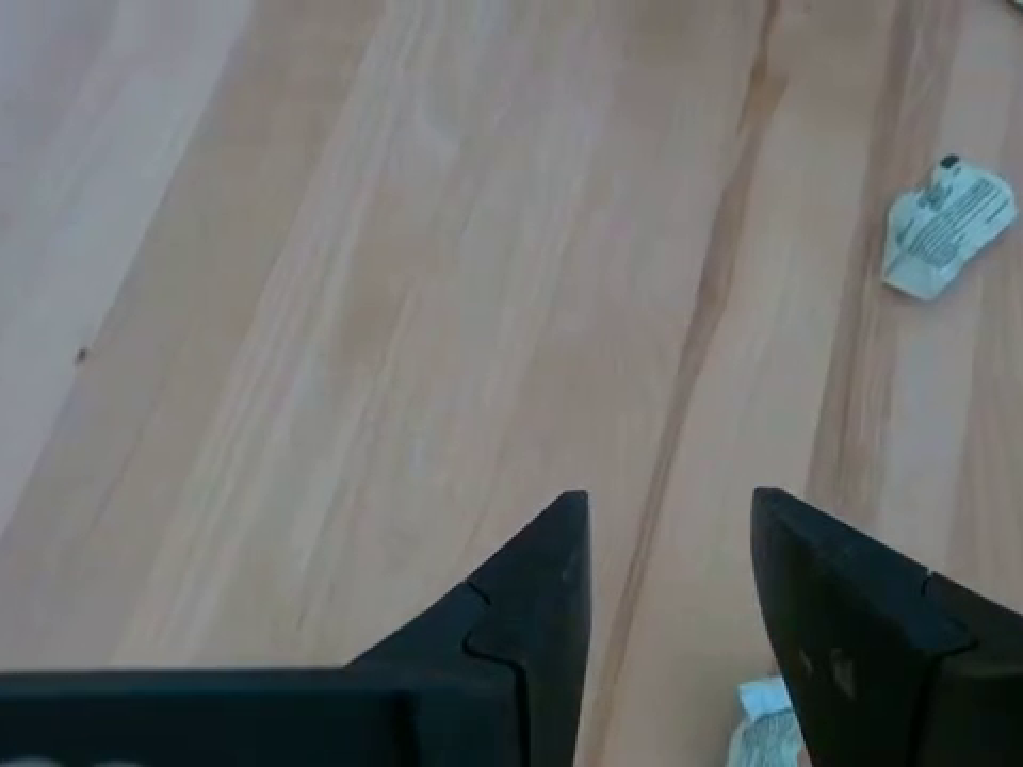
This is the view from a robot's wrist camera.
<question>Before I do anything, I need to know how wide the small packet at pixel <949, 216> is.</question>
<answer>3.1 centimeters</answer>
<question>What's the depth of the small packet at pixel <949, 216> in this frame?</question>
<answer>23.1 centimeters</answer>
